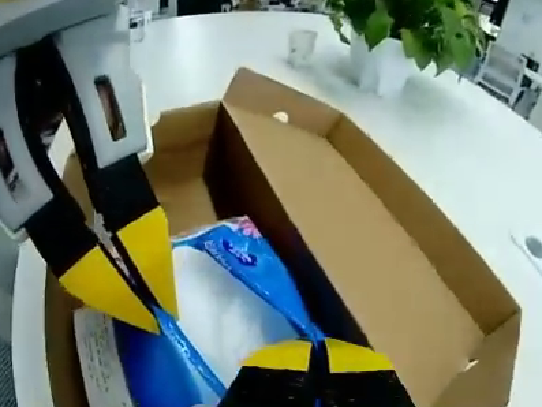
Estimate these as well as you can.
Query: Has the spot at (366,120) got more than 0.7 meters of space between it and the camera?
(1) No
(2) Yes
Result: 1
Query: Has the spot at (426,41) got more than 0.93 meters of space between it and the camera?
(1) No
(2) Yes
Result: 1
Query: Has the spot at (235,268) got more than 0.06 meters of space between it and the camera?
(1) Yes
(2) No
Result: 1
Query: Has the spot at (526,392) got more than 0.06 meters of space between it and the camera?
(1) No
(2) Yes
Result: 2
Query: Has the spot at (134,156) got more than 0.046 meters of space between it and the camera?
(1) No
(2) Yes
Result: 2
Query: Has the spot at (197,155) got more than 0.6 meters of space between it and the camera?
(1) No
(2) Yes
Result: 1
